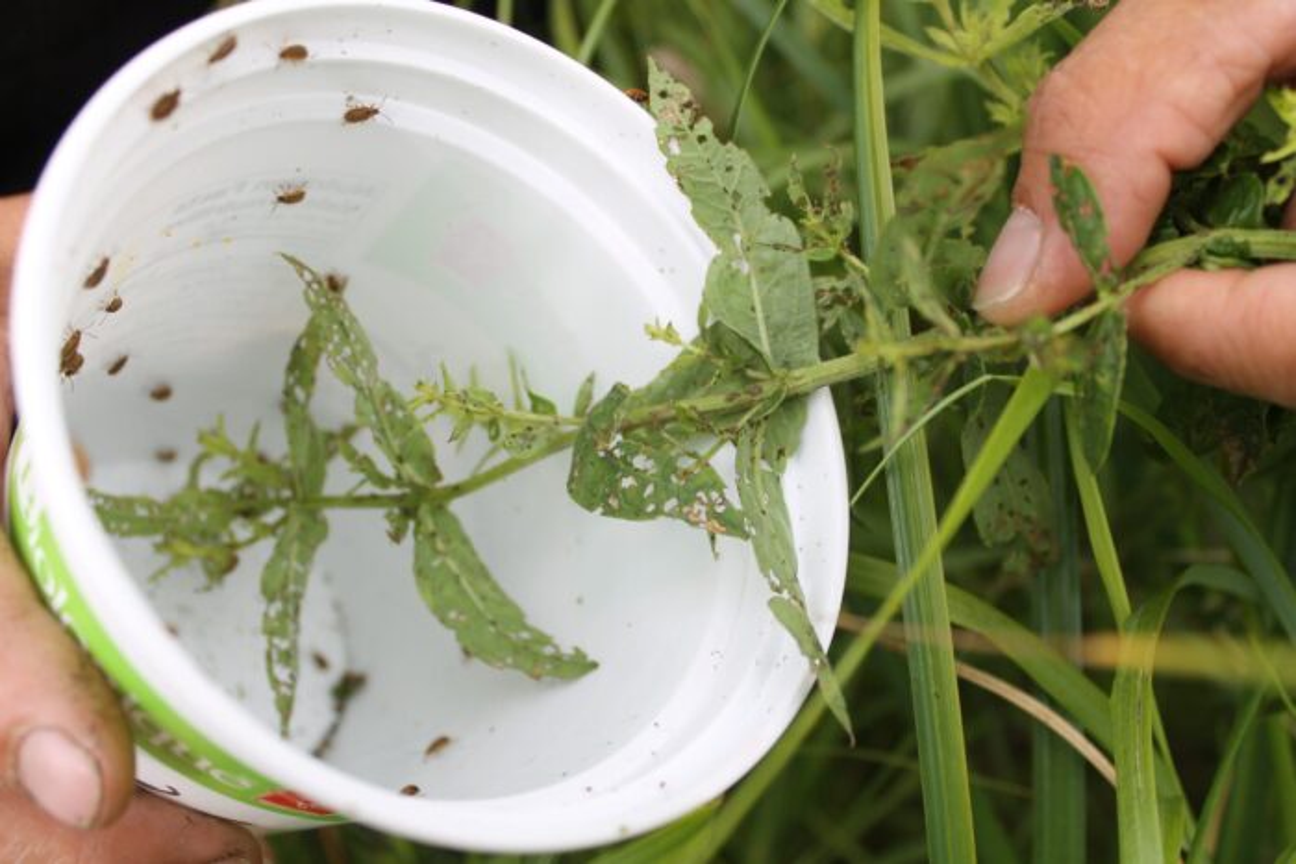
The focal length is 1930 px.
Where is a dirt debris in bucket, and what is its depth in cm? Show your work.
Pixel: (339, 707)
Edge pixels: (319, 757), (354, 670)
Size in pixels = sqrt((354 - 319)**2 + (757 - 670)**2) = 94 px
Actual size ~ 1.6 cm
Depth = focal length * actual size / size in pixels = 1930 * 1.6 / 94 = 32.9 cm
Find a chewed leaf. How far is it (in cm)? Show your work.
Pixel: (782, 548)
Edge pixels: (748, 430), (852, 737)
Size in pixels = sqrt((852 - 748)**2 + (737 - 430)**2) = 324 px
Actual size ~ 4.2 cm
Depth = focal length * actual size / size in pixels = 1930 * 4.2 / 324 = 25.0 cm
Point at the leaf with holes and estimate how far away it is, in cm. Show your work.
Pixel: (287, 602)
Edge pixels: (280, 729), (299, 507)
Size in pixels = sqrt((299 - 280)**2 + (729 - 507)**2) = 223 px
Actual size ~ 3.2 cm
Depth = focal length * actual size / size in pixels = 1930 * 3.2 / 223 = 27.7 cm
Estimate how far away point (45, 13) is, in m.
0.34
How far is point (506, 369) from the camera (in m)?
0.31
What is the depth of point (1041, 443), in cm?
30.1
